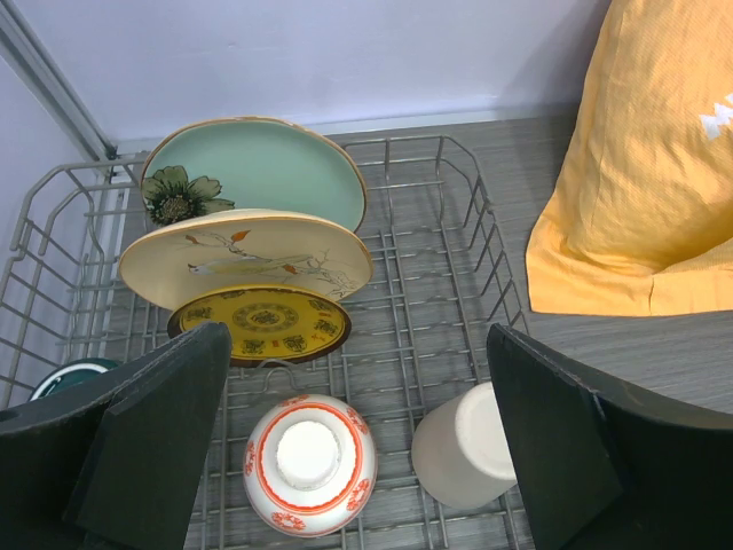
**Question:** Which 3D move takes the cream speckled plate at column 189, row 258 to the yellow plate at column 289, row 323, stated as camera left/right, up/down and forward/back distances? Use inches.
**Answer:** right by 2.9, then down by 2.2, then forward by 1.5

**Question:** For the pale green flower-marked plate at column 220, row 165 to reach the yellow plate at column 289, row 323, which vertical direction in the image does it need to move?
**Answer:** down

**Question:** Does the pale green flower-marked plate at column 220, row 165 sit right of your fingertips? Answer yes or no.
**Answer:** No.

